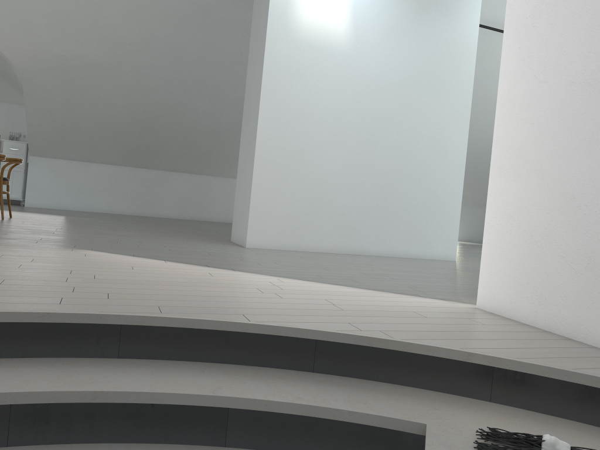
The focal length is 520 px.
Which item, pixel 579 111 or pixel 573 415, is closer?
pixel 573 415

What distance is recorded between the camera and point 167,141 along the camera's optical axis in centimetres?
940

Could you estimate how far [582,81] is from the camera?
2482 mm

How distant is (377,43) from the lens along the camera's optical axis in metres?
5.87

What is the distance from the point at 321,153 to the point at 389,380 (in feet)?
12.7

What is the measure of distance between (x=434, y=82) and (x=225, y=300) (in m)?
4.57

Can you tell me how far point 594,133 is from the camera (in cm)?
240

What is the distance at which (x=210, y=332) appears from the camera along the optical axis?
210 cm

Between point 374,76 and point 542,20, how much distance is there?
10.5 ft

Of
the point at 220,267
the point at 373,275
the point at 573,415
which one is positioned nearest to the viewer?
the point at 573,415

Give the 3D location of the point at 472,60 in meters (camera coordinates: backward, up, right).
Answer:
(-6.34, 1.82, 2.11)

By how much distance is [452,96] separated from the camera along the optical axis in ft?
20.5

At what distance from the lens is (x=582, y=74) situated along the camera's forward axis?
2.49 meters

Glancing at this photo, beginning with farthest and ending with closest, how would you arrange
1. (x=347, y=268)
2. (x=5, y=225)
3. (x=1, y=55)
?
(x=1, y=55)
(x=5, y=225)
(x=347, y=268)

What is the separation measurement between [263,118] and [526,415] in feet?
13.6

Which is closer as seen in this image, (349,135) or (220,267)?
(220,267)

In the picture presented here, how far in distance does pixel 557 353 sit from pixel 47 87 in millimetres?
8114

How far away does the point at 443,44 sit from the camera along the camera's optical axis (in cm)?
618

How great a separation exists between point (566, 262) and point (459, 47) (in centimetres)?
443

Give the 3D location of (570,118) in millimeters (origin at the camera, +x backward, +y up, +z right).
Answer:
(-2527, 445, 1319)

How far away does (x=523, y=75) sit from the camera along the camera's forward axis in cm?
285

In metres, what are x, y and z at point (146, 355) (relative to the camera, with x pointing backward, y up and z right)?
(-2.07, -0.58, -0.61)

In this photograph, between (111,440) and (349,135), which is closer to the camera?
(111,440)
